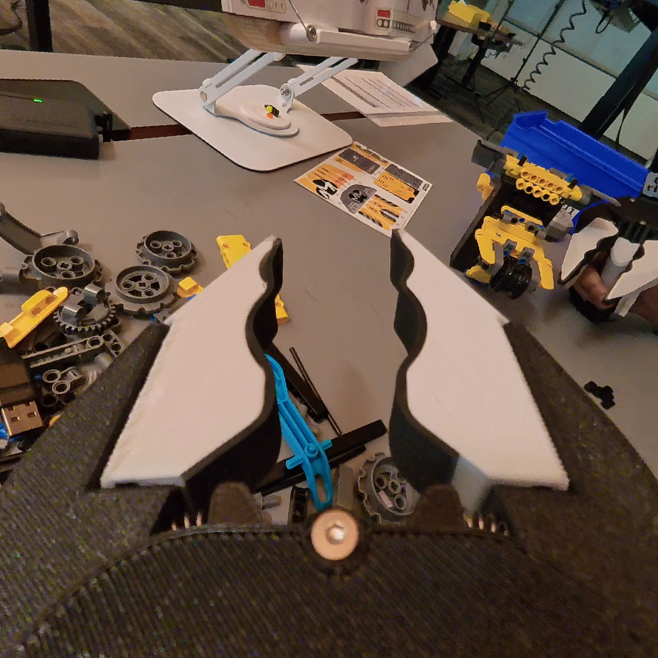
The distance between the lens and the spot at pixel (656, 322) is 47.2 centimetres.
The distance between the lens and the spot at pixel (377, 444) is 25.3 centimetres.
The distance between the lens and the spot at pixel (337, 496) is 21.0 centimetres.
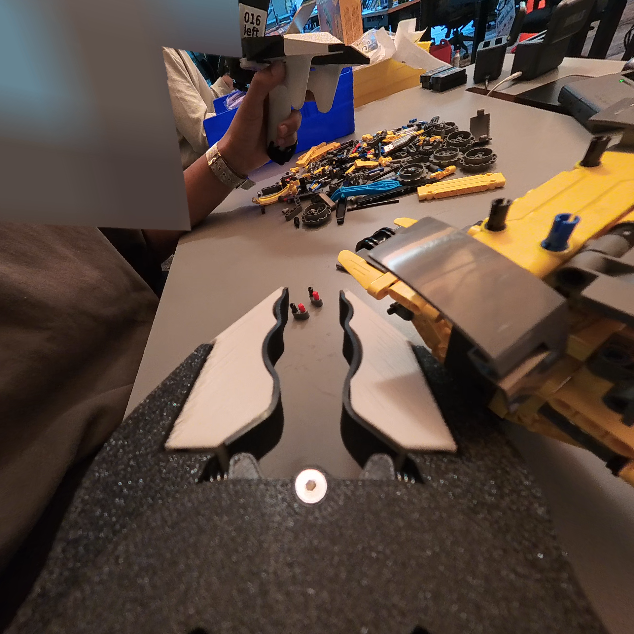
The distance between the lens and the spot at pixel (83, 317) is 25.1 centimetres.
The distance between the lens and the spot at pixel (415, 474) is 6.2 centimetres.
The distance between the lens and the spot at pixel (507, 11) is 231.6 centimetres.
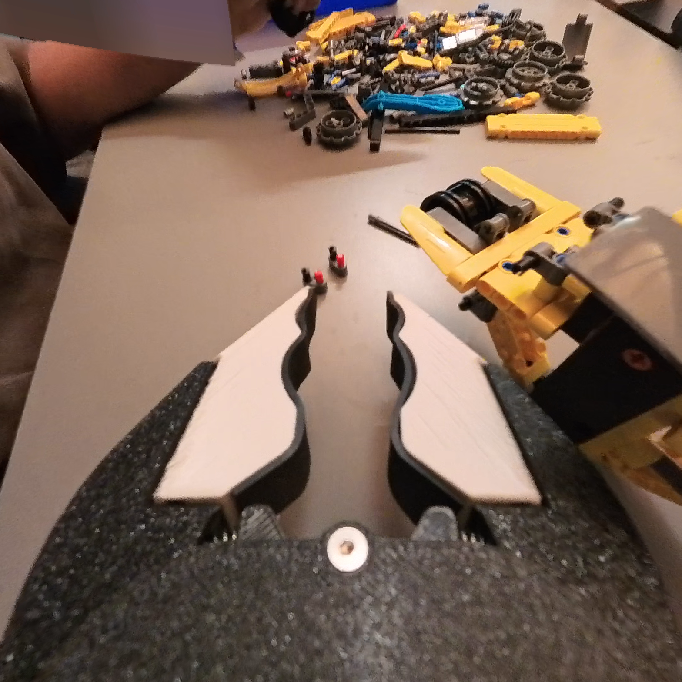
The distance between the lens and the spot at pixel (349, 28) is 39.7 centimetres.
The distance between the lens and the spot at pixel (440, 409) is 8.0 centimetres.
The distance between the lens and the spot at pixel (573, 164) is 26.0 centimetres.
